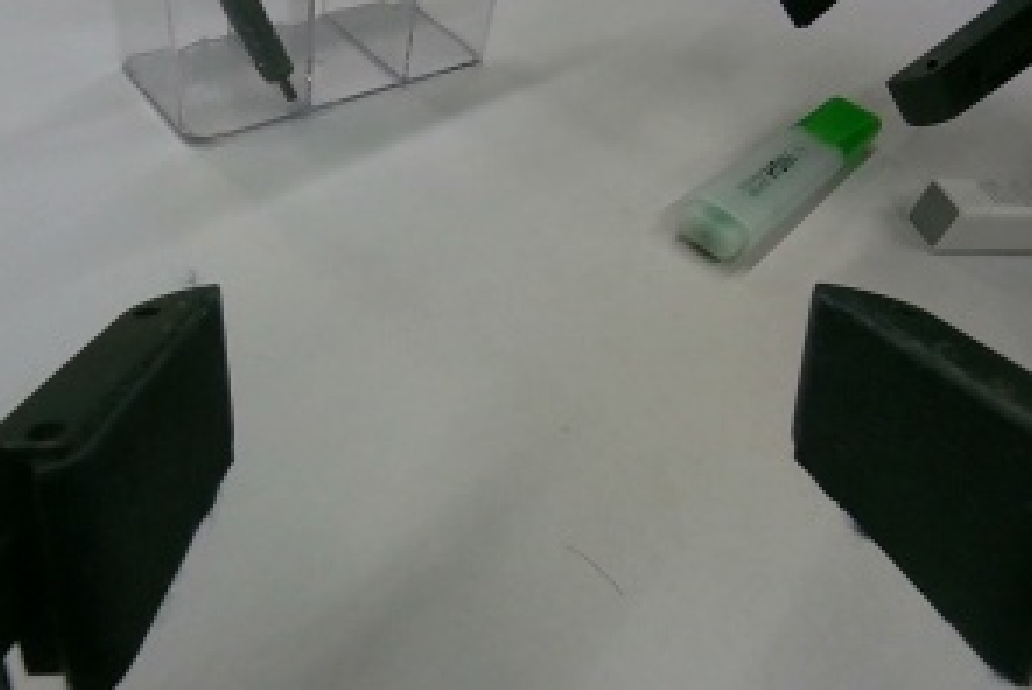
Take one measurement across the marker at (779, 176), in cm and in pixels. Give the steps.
Actual size: about 2.8 cm
Edge pixels: (757, 145), (804, 210)
Size in pixels = sqrt((804 - 757)^2 + (210 - 145)^2) = 80 px
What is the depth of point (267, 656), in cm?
13.9
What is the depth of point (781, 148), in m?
0.27
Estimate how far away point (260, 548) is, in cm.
15.3
